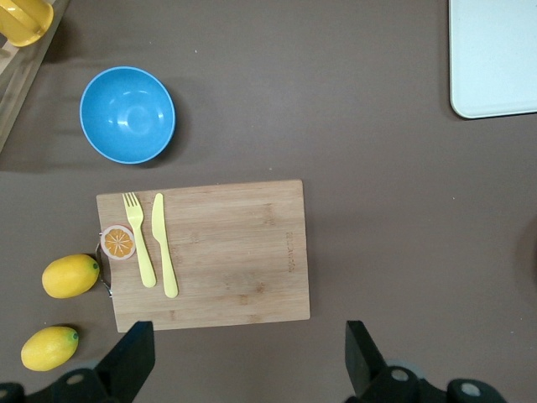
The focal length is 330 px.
The cutting board measures 326 millimeters across.
The cutting board appears at a camera distance of 531 millimeters.
